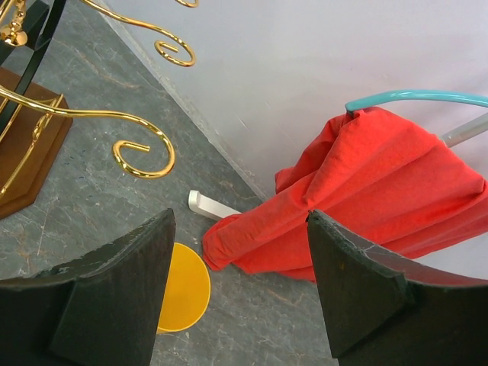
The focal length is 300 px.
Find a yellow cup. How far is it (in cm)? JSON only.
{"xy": [187, 293], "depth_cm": 32.5}
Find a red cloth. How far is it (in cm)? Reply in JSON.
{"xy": [382, 175], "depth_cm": 34.7}
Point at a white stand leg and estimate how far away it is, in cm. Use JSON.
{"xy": [202, 205], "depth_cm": 54.2}
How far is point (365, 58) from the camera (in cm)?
46.5
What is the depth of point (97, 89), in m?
0.53
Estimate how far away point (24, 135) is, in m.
0.40
